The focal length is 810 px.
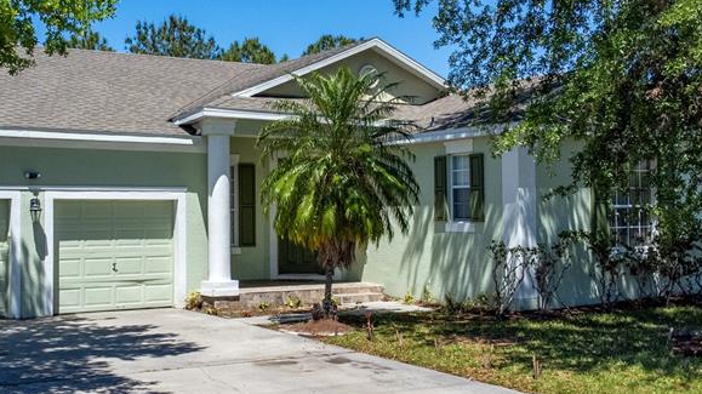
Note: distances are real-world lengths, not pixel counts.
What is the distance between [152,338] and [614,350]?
19.8ft

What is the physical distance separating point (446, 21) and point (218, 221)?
18.4ft

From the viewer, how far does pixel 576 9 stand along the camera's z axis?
9693 mm

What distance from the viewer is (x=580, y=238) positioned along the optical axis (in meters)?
14.6

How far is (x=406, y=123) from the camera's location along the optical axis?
43.1 feet

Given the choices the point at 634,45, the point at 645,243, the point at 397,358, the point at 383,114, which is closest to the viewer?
the point at 634,45

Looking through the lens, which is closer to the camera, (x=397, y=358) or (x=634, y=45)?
(x=634, y=45)

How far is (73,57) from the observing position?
16826 millimetres

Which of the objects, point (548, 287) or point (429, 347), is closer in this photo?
point (429, 347)

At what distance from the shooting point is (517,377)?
890 cm

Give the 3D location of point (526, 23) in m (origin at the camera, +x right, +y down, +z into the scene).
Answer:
(2.20, -2.20, 10.60)

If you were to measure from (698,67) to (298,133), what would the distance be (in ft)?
18.1

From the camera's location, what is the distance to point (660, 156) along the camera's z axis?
922 centimetres

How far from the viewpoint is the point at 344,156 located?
1180 centimetres

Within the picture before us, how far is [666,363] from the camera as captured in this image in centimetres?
957

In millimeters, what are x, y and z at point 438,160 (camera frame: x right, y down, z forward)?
(1555, -659, 15000)

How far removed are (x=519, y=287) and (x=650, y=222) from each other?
3363 mm

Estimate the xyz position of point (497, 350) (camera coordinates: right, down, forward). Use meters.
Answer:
(1.80, 1.92, 10.39)

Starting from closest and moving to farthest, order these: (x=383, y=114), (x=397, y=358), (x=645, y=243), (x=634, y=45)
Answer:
(x=634, y=45) < (x=397, y=358) < (x=383, y=114) < (x=645, y=243)

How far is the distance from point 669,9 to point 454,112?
765 centimetres

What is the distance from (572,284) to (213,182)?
6.48 meters

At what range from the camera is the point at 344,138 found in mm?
11810

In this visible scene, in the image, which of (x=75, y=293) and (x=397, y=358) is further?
(x=75, y=293)
